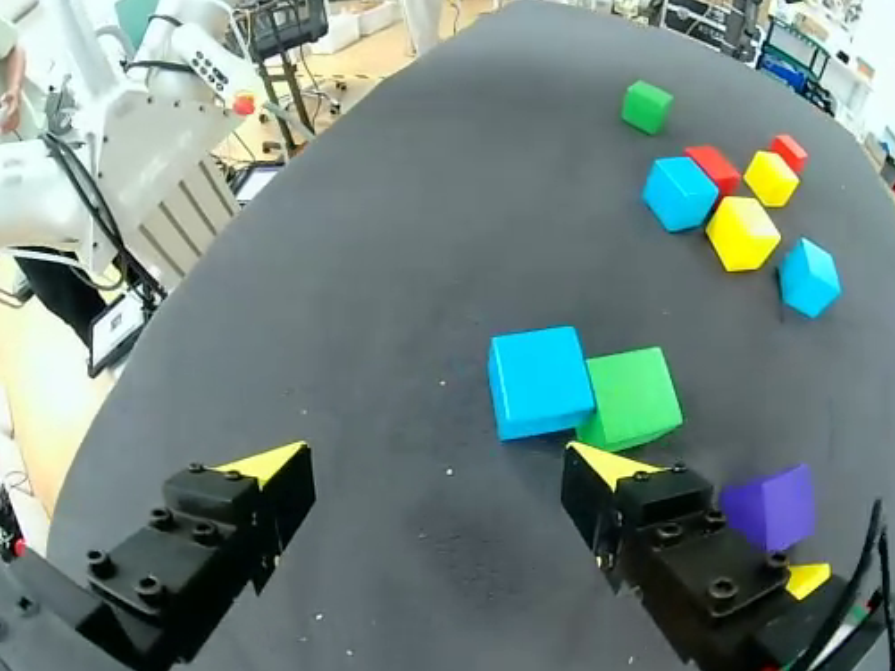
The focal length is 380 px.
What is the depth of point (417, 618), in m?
0.101
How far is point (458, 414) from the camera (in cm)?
14.1
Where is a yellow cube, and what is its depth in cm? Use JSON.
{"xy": [744, 234], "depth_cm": 14.9}
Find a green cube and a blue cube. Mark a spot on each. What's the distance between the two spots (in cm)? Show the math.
Green cube: pixel (636, 400), depth ≈ 10.9 cm
Blue cube: pixel (536, 368), depth ≈ 11.6 cm
Gap in the image plane ≈ 3.4 cm
Depth gap = 11.6 − 10.9 = 0.7 cm
Straight-line distance = √(gap in the image plane² + depth gap²) = √(3.4² + 0.7²) = 3.5 cm
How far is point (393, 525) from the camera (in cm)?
12.0
